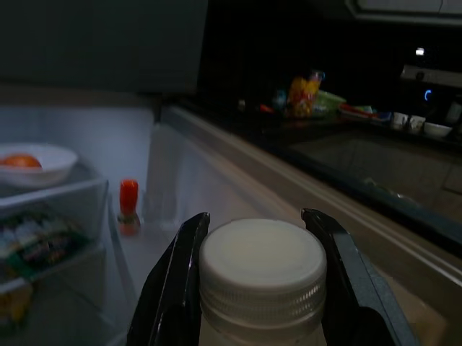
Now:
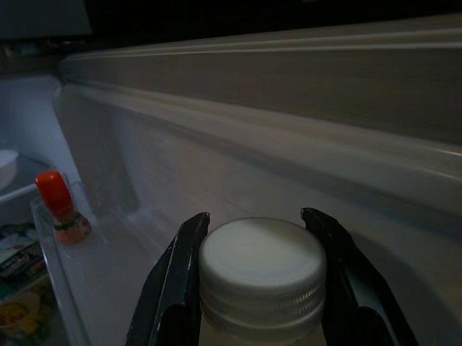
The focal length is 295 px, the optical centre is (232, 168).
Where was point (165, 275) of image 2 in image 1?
on the gripper
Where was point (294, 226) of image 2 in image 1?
on the gripper
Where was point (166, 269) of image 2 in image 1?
on the gripper
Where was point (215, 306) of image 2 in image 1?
on the gripper
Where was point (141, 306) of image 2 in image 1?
on the gripper
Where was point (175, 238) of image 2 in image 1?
on the gripper
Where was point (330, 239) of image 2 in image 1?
on the gripper
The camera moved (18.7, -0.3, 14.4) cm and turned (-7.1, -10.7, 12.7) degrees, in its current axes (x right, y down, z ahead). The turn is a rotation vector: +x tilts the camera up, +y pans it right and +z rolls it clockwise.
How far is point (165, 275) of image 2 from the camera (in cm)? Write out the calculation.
In image 1: it moves with the camera, so can't triangulate
Estimated depth ≈ 7.3 cm
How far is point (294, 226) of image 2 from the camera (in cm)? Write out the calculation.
In image 1: it moves with the camera, so can't triangulate
Estimated depth ≈ 9.0 cm
